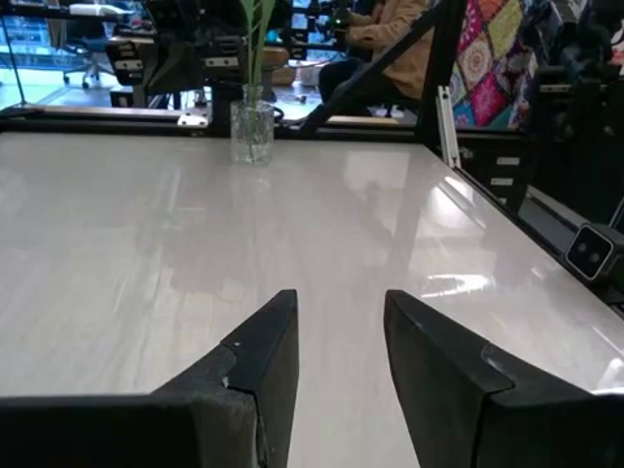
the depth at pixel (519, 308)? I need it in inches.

14.7 inches

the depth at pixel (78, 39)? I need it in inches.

139.9 inches

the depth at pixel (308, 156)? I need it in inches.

26.4 inches

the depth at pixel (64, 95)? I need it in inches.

141.4 inches

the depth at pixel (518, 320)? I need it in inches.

14.2 inches

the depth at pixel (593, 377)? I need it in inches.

12.2 inches

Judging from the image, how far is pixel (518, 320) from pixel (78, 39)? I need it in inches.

166.9 inches

